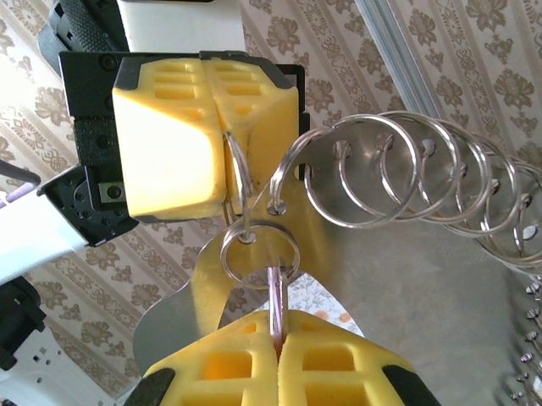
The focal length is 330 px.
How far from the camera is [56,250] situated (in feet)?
0.84

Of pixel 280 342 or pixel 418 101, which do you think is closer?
pixel 280 342

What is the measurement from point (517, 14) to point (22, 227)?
61.5cm

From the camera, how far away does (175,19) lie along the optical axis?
136mm

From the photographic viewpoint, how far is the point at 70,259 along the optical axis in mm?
680

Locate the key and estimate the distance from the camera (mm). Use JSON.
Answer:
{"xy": [273, 295], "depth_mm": 80}

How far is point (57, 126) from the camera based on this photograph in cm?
60.5

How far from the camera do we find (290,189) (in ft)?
0.29

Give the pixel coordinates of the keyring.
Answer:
(240, 182)

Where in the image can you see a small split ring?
[296,254]

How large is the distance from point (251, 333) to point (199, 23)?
126 mm

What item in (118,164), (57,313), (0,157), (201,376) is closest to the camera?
(201,376)

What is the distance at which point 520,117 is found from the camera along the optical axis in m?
0.54

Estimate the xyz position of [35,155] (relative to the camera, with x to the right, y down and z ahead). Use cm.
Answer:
(-44.6, -8.9, 61.2)

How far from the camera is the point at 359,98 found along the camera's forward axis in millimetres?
713

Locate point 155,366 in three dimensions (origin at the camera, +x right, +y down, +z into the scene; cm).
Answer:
(-2.3, 3.3, 6.5)

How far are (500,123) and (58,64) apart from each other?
2.190ft

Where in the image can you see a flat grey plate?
[406, 279]

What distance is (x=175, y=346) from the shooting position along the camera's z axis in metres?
0.08

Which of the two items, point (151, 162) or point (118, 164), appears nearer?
point (151, 162)

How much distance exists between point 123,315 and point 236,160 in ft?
2.60
